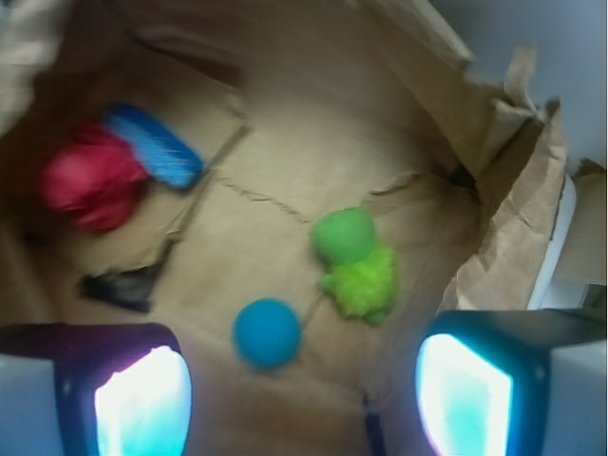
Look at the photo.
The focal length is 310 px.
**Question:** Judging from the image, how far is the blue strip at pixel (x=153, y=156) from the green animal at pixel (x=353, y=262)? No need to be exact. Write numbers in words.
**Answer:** one hundred thirty-three millimetres

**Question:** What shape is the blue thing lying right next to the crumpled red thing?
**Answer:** Long with rounded ends

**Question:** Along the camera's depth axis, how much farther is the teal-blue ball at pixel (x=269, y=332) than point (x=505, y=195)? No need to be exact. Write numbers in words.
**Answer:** seventy-two millimetres

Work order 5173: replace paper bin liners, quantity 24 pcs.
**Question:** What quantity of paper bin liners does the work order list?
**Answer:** The work order lists 24 pcs of paper bin liners.

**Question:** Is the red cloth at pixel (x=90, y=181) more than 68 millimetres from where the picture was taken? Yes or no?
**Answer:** yes

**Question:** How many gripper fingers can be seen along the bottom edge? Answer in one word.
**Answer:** Two

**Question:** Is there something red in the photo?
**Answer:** Yes, a crumpled red thing.

